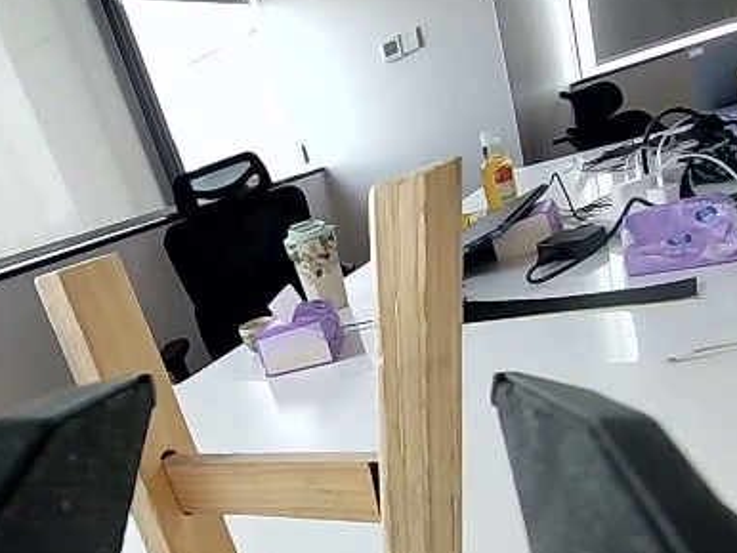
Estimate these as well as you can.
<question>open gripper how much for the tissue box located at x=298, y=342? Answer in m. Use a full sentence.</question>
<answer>The true width of the tissue box located at x=298, y=342 is 0.069 meters.</answer>
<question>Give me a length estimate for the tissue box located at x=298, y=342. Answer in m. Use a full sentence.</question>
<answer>Along its longest axis, the tissue box located at x=298, y=342 measures 0.115 meters.</answer>
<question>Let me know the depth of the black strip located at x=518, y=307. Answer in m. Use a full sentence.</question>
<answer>The camera sees the black strip located at x=518, y=307 at a depth of 0.714 meters.</answer>
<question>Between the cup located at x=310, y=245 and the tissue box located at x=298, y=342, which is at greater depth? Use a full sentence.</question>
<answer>From the camera's viewpoint, the farther of the cup located at x=310, y=245 and the tissue box located at x=298, y=342 is the cup.</answer>
